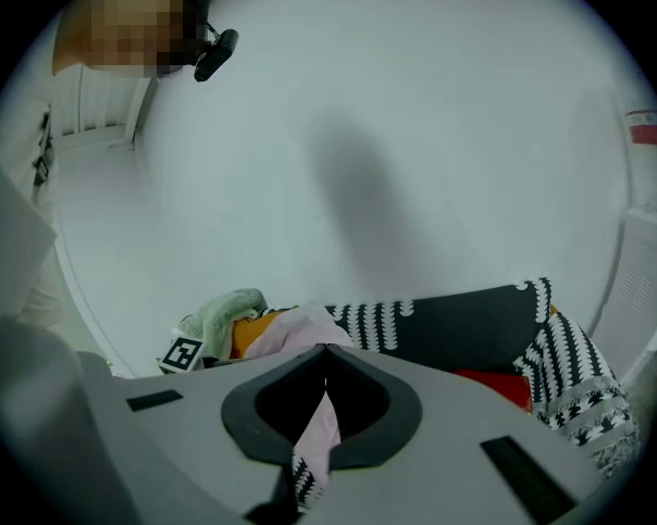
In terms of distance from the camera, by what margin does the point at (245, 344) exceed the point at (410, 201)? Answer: Roughly 10.4 inches.
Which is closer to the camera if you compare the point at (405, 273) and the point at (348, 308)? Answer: That's the point at (405, 273).
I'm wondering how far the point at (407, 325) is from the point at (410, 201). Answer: The distance is about 15.6 inches.
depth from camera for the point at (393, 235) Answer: Looks like 19.1 inches.
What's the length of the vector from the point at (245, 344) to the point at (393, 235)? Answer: Looks like 31.2 inches.
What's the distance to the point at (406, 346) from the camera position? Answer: About 20.3 inches from the camera.
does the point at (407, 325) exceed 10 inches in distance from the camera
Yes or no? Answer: Yes
